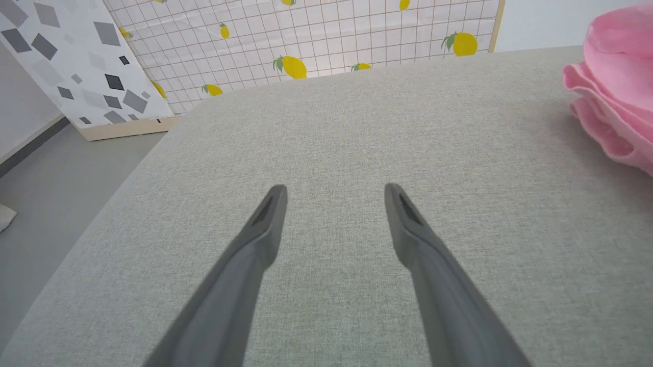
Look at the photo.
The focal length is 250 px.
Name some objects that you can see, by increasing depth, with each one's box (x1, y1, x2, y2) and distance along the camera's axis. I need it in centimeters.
- lemon print board: [104, 0, 504, 114], 88.3 cm
- gray diamond pattern board: [0, 0, 174, 128], 88.8 cm

